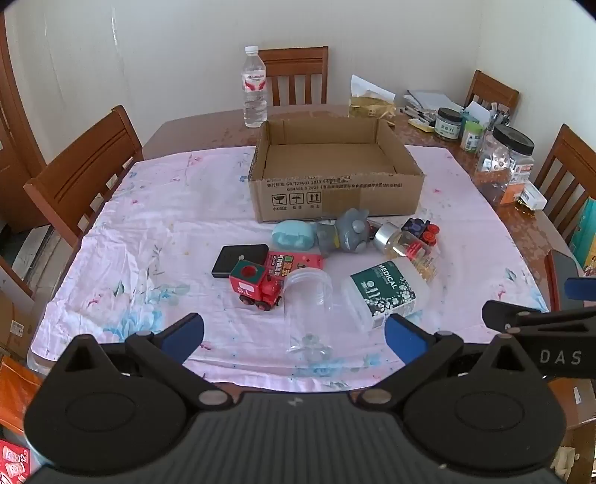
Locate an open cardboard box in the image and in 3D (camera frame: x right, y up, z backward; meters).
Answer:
(337, 194), at (0.059, 0.078, -0.377)

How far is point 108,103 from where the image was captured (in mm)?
1187

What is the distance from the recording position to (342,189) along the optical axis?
1.213 feet

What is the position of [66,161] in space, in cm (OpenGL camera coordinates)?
(-51.9, 20.3, -44.6)

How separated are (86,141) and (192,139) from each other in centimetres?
28.8

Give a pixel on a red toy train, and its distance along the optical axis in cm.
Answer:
[257,285], 28.2 cm

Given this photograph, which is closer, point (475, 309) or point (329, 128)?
point (475, 309)

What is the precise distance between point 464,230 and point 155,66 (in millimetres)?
1563

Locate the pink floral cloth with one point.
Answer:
[168, 209]

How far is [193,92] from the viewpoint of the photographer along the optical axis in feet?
4.112

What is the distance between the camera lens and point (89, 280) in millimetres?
341

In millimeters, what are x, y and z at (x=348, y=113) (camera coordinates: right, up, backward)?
(155, 401, -732)

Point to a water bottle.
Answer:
[255,88]

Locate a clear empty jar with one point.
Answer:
[309, 309]

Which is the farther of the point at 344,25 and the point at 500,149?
the point at 344,25

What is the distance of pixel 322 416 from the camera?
52mm

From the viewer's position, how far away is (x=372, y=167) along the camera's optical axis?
491mm

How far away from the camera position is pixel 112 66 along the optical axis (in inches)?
40.48

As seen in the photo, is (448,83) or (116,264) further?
(448,83)

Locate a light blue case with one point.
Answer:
(292,235)

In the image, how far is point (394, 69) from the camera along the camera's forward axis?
3.982 ft

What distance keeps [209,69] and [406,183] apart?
131.4cm

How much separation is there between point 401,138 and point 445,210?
0.291m
